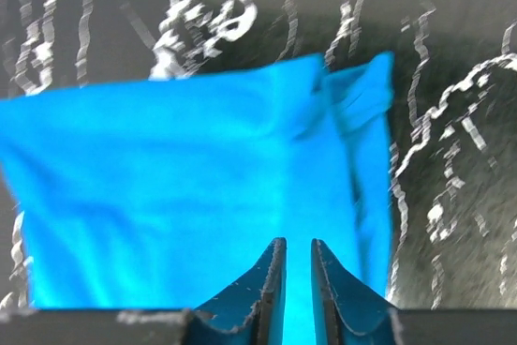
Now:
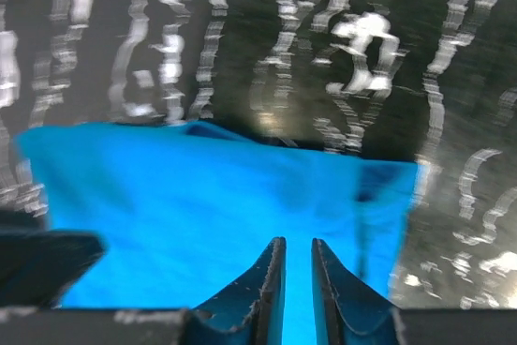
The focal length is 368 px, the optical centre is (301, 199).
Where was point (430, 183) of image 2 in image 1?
hidden
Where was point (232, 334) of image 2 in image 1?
on the gripper
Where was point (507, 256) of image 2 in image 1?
out of view
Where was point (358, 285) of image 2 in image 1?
on the gripper
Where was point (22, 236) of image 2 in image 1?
out of view
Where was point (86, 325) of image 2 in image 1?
on the gripper
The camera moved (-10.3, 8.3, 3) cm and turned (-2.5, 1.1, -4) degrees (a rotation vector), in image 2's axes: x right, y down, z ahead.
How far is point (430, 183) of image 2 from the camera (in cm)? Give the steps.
In image 1: hidden, so can't triangulate
Estimated depth ≈ 20.7 cm
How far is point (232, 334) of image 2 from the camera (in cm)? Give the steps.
In image 1: it moves with the camera, so can't triangulate
Estimated depth ≈ 4.3 cm
